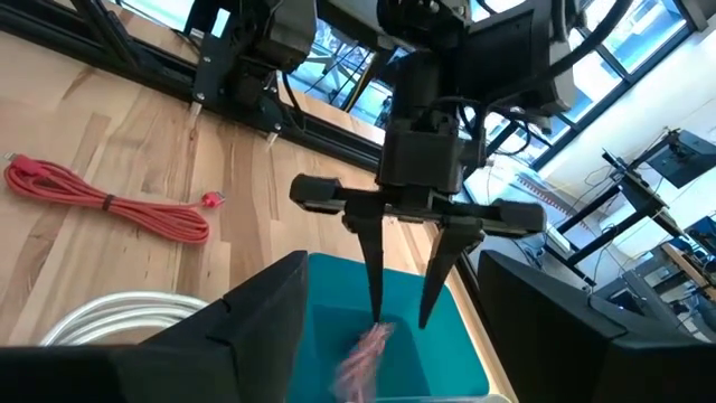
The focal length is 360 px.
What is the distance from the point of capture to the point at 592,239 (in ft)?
11.44

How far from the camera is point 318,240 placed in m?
0.44

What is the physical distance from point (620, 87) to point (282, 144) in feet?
16.50

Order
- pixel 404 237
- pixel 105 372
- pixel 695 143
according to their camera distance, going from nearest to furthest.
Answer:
pixel 105 372 < pixel 404 237 < pixel 695 143

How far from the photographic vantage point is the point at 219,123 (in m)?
0.48

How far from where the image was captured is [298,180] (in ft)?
0.85

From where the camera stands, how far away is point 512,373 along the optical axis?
8.7 centimetres

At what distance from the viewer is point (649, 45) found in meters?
4.00

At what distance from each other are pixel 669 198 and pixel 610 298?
1.38 metres

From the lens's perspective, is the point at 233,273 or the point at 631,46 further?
the point at 631,46

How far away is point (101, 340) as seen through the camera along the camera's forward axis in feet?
0.80

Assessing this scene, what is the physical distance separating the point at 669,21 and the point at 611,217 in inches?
90.87

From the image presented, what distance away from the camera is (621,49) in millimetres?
4158

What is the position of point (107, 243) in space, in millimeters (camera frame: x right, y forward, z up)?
(-207, 289, -33)

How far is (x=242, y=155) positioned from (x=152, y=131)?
10.3cm

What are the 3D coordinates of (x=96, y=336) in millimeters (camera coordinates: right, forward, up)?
(-173, 232, -87)

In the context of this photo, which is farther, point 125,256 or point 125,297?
point 125,256
